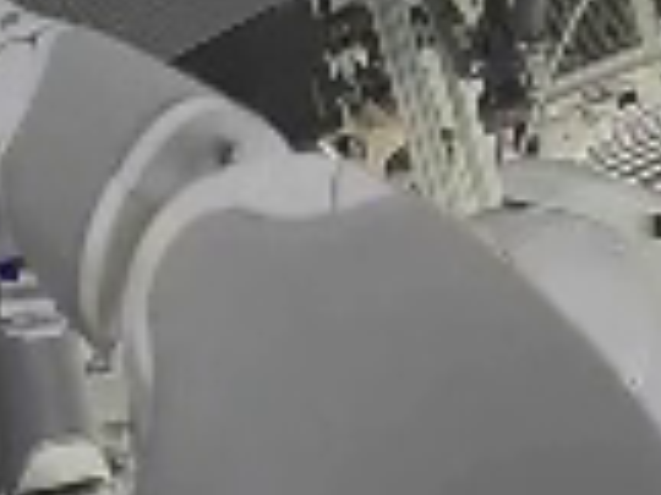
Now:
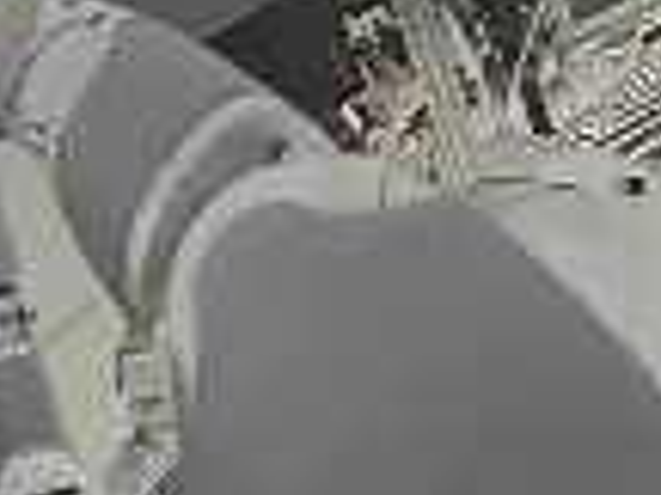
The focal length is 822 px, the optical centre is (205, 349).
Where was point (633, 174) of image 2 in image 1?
[659, 212]
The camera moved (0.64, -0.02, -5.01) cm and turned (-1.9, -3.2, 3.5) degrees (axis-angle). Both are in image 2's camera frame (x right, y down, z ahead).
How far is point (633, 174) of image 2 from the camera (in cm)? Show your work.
In image 1: (659, 212)
Lens distortion: too large to triangulate
Depth ≈ 38.5 cm
